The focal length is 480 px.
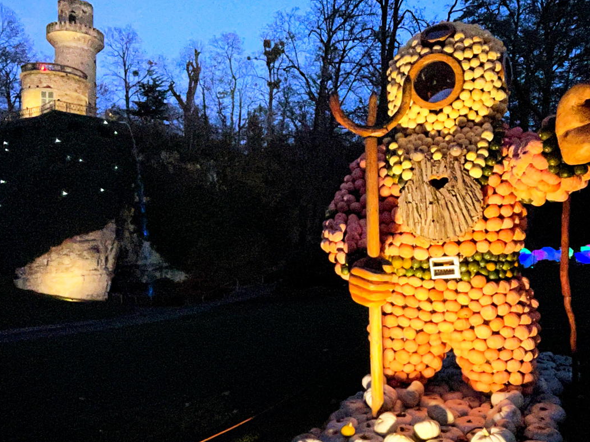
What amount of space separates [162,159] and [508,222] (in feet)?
51.4

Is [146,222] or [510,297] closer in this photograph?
[510,297]

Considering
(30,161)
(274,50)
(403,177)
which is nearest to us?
(403,177)

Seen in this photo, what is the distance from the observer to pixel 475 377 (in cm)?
277

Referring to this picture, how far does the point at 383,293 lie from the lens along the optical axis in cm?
248

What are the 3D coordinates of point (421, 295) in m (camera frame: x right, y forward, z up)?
(0.75, 2.77, -0.44)

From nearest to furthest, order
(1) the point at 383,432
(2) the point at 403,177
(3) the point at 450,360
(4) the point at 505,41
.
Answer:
(1) the point at 383,432 < (2) the point at 403,177 < (3) the point at 450,360 < (4) the point at 505,41

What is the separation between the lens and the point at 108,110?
22039 millimetres

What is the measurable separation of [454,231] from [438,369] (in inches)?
36.1

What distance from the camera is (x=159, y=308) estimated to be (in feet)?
39.3

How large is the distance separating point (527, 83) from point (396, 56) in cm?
1033

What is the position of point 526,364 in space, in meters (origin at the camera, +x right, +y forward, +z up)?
(1.33, 2.64, -0.82)

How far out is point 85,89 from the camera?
75.2 feet

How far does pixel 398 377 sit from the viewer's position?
290 cm

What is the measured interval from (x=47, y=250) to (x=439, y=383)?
1276cm

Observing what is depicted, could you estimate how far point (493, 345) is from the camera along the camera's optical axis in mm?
2640

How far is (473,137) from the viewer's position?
107 inches

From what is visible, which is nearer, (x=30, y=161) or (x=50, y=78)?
(x=30, y=161)

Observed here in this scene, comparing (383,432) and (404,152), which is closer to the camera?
(383,432)

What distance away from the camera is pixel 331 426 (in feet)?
8.57

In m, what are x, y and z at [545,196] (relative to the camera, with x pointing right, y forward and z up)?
(1.35, 2.49, 0.13)

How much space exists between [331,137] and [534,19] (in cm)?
627

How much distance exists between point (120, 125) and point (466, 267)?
16637mm
